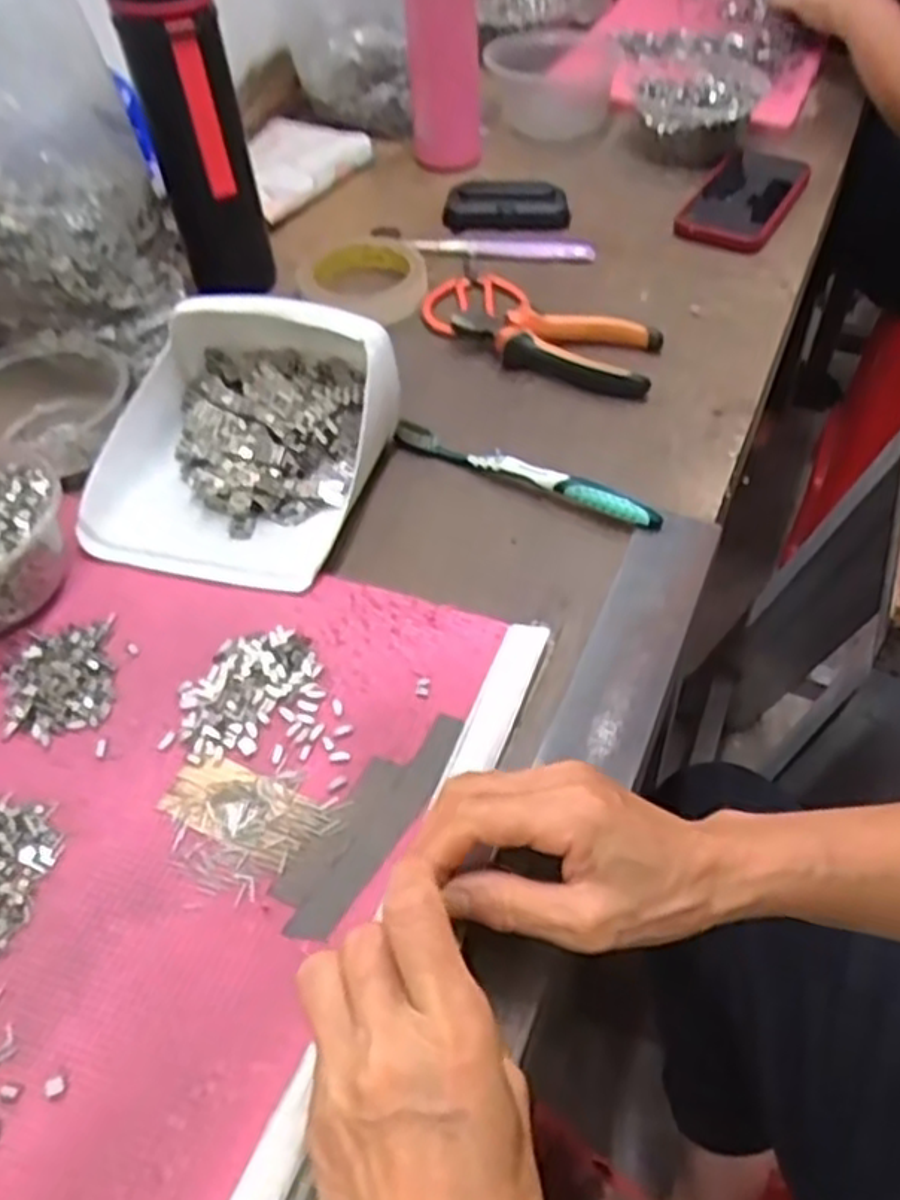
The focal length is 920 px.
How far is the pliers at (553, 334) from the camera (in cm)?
68.3
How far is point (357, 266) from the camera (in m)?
0.727
